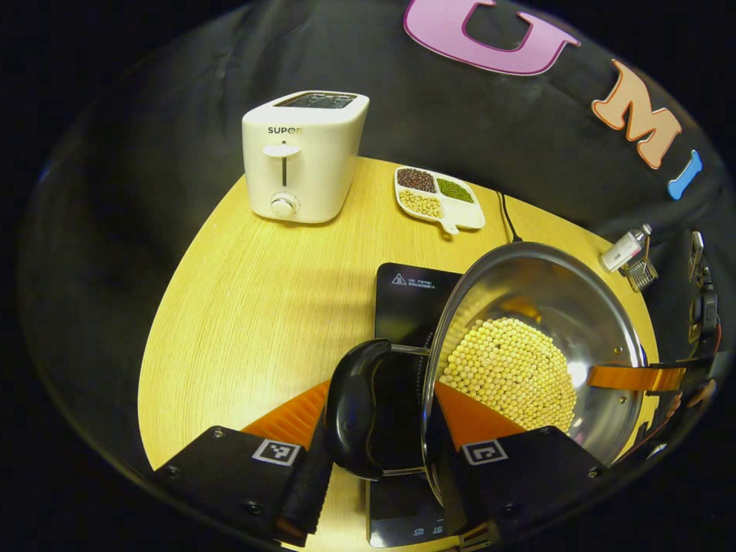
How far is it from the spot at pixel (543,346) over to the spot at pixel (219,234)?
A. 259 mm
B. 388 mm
B. 388 mm
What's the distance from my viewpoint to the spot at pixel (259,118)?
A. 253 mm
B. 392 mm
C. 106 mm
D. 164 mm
D. 164 mm
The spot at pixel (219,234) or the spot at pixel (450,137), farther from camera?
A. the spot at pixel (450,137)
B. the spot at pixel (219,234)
A. the spot at pixel (450,137)
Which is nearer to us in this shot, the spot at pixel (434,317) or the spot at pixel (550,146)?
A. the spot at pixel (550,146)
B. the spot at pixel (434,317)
B. the spot at pixel (434,317)
